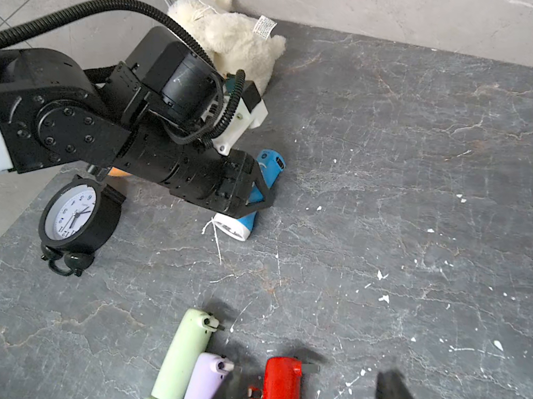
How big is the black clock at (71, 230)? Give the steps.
Real size ≈ 14.1 cm
Edge pixels: (48, 265), (102, 185)
Size in the image = √((102 - 48)² + (265 - 185)²) = 97 px
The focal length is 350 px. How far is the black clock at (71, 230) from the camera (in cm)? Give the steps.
Depth = focal length × real size / size in the image = 350 × 14.1 / 97 = 50.9 cm
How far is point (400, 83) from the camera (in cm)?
50.7
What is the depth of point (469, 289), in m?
0.356
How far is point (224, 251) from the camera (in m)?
0.452
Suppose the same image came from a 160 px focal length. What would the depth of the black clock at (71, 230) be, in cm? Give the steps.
Depth = focal length × real size / size in the image = 160 × 14.1 / 97 = 23.3 cm
